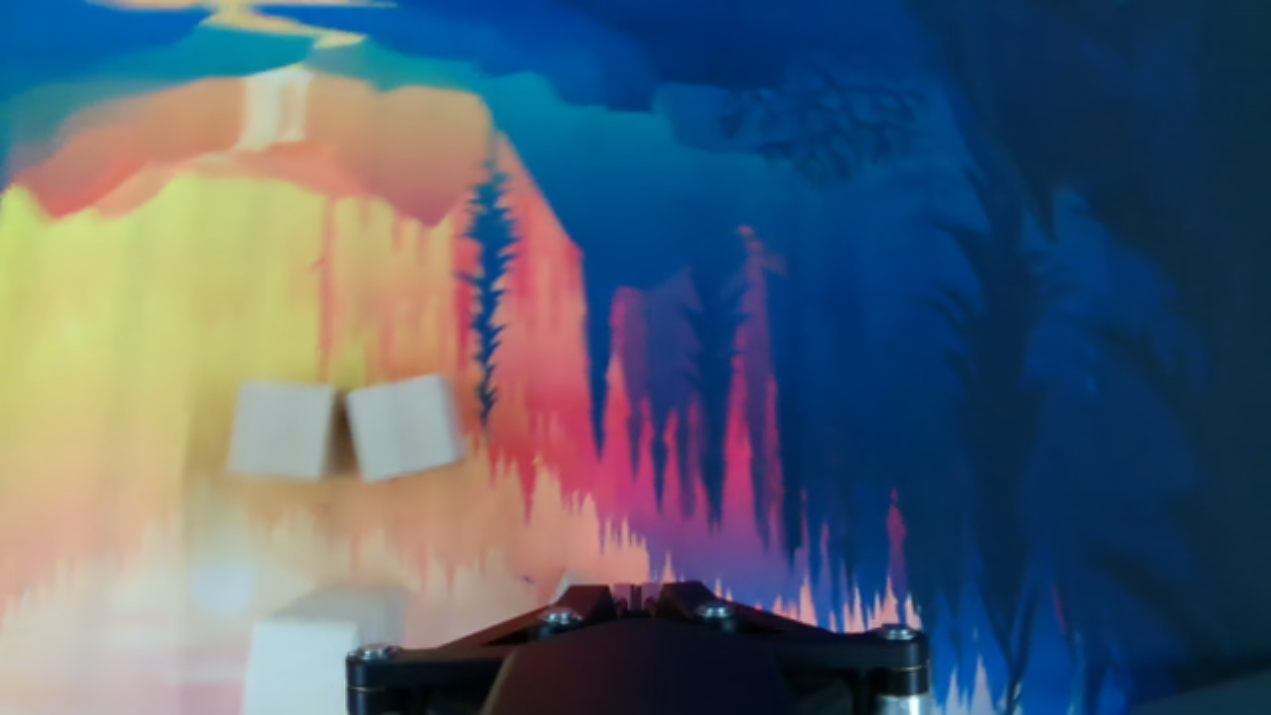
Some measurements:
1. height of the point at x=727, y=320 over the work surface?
Its height is 0 millimetres.
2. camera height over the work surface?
It's 332 millimetres up.
